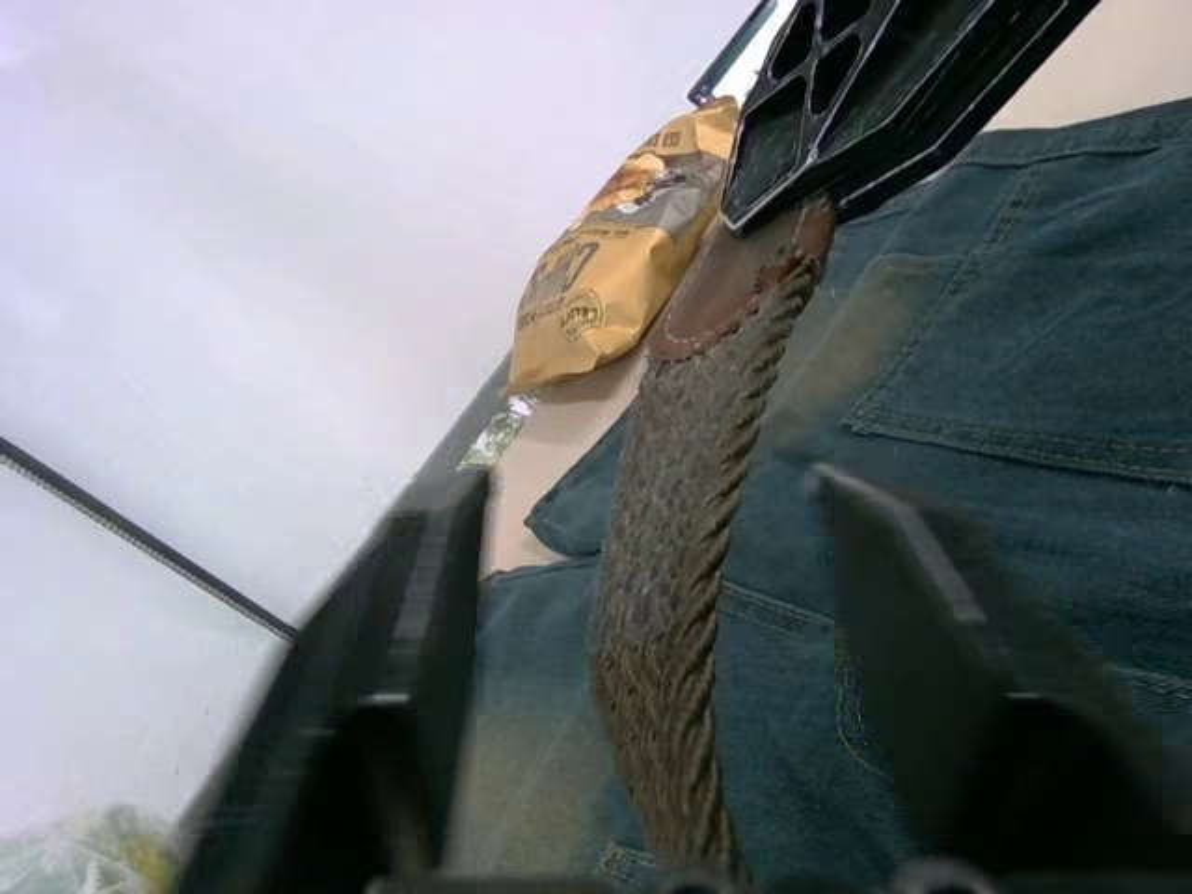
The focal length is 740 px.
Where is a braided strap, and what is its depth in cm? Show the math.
Position in the image: (690, 559)
Endpoints: (656, 855), (720, 332)
Size in the image = √((720 − 656)² + (855 − 332)²) = 527 px
Physical size ≈ 6.5 cm
Distance = focal length × physical size ÷ size in the image = 740 × 6.5 ÷ 527 = 9.1 cm
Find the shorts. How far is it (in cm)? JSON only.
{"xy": [1042, 373], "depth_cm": 23.8}
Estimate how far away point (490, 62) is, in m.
0.805
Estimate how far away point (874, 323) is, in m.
0.325
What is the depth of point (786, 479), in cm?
29.5
